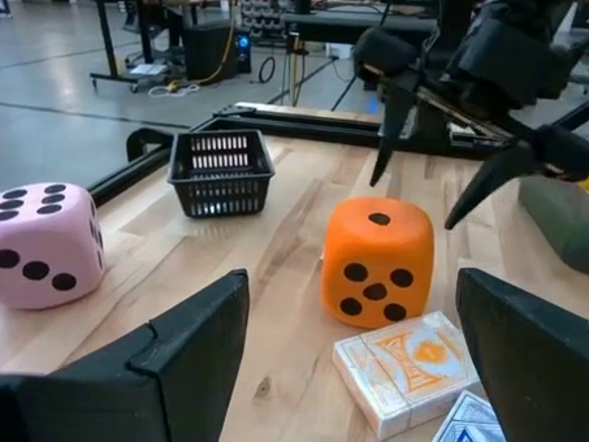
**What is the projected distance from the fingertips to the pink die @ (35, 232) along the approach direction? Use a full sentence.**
The remaining forward travel before the fingers are even with the pink die @ (35, 232) is 18.8 cm.

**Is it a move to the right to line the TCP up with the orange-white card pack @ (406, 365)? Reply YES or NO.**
YES.

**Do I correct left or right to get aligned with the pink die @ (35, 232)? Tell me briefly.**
The pink die @ (35, 232) lies to the gripper's left.

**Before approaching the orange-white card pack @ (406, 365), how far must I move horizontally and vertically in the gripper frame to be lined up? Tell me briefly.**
Go 4.7 cm to the right and 13.5 cm down.

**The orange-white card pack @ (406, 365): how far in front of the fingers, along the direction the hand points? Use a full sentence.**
Only counting the approach direction, the orange-white card pack @ (406, 365) is forward of the fingertip plane by 13.0 cm.

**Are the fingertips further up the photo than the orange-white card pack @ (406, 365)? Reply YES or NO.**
YES.

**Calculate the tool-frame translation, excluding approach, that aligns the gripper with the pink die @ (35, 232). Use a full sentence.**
Move the gripper 22.0 cm to the left and 6.4 cm down.

